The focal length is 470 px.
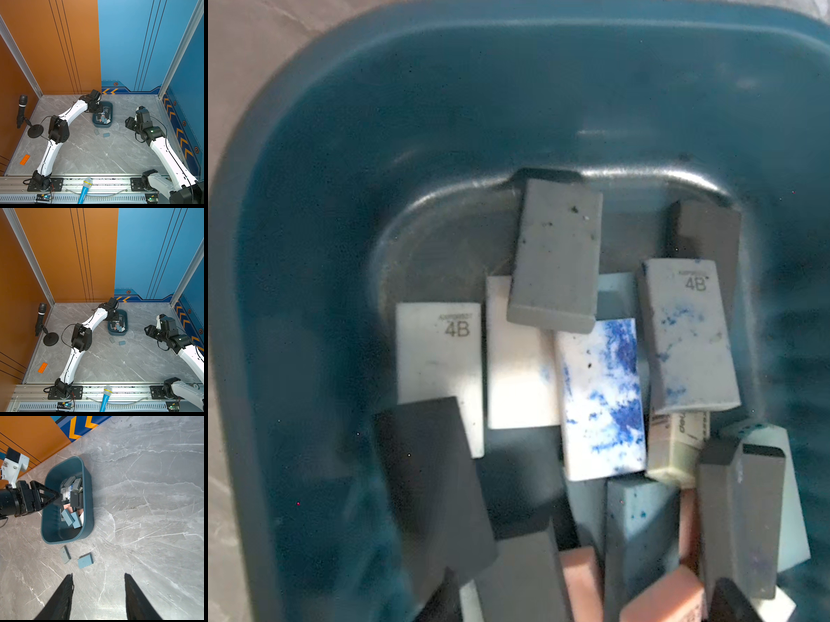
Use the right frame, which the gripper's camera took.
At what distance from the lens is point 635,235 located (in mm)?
160

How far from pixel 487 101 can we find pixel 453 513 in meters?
0.100

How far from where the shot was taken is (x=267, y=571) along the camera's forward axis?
8.8 centimetres

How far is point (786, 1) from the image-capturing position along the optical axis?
0.576 ft

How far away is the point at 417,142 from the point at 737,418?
13.5 cm

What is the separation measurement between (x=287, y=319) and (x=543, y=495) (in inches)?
3.68

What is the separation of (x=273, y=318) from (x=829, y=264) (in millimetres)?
149

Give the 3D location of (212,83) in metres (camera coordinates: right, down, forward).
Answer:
(-0.086, -0.060, 0.154)

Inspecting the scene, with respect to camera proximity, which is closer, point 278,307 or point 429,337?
point 278,307

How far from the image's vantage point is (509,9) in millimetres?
96

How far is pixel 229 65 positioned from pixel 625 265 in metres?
0.129

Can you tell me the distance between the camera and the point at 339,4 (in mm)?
158

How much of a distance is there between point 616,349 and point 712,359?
2.9 centimetres

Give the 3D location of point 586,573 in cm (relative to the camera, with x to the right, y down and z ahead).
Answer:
(2.1, 7.5, 13.8)

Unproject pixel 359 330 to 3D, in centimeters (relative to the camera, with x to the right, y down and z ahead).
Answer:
(-4.4, 0.6, 14.4)

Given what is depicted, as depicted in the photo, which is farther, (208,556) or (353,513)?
(208,556)

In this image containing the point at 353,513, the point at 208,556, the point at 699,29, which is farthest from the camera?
the point at 208,556

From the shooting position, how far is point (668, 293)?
0.139m

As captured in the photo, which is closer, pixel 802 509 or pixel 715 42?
pixel 715 42

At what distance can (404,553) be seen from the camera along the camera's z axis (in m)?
0.132

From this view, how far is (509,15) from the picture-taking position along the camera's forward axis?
0.315 ft

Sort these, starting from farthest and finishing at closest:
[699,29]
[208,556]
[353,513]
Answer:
[208,556]
[353,513]
[699,29]

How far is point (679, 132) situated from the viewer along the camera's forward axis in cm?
14.2
